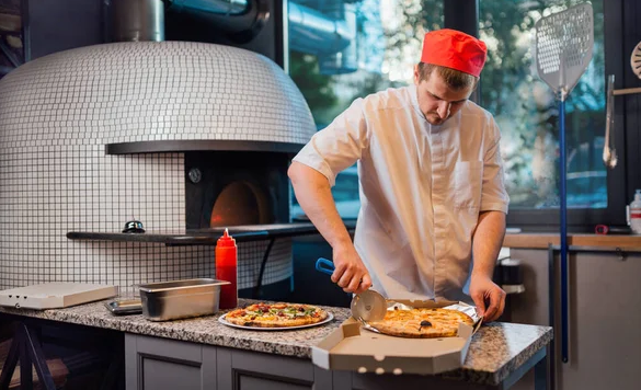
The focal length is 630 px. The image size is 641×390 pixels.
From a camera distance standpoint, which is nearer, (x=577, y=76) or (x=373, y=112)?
(x=373, y=112)

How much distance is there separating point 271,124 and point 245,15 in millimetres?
1189

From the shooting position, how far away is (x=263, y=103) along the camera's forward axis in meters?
3.33

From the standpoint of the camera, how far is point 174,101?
3102mm

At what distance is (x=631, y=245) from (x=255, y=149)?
1851 mm

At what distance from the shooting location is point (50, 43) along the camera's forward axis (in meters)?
3.60

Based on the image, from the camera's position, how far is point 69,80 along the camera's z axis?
312 cm

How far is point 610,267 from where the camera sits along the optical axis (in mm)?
2984

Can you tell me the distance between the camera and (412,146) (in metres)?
2.14

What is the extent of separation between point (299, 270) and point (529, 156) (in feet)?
6.00

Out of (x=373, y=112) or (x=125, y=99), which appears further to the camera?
(x=125, y=99)

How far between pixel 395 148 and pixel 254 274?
155 centimetres

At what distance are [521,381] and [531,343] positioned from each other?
16 centimetres

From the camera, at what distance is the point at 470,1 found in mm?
3840

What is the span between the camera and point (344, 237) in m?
1.78

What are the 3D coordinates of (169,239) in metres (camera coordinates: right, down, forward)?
(-0.64, 0.19, 2.66)

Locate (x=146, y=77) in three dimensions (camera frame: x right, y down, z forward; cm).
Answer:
(-87, -59, 313)

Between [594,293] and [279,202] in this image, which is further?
[279,202]

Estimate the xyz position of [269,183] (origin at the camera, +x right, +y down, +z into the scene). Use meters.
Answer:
(-0.29, -0.07, 3.56)

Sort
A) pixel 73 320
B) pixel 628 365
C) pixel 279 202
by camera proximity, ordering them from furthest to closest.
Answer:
pixel 279 202, pixel 628 365, pixel 73 320

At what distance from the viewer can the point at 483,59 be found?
1933 millimetres

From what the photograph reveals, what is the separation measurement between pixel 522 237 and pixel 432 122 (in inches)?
55.4

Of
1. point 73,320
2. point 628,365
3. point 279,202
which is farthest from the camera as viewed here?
point 279,202
